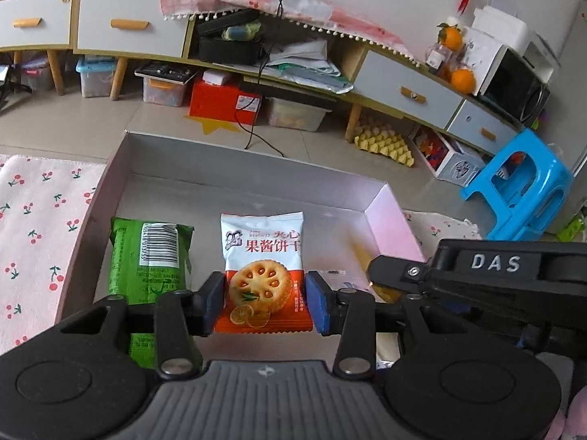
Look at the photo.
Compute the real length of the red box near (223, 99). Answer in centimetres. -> Somewhere around 22.3 cm.
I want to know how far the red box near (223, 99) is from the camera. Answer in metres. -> It's roughly 0.910 m from the lens.
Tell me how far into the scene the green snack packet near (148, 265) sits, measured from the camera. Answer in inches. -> I'd say 5.7 in.
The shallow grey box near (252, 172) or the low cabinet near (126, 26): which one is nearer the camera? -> The shallow grey box, it seems.
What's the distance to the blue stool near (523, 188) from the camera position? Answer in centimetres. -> The blue stool near (523, 188) sits about 103.3 cm away.
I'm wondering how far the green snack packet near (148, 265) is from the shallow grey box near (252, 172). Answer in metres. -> 0.137 m or so.
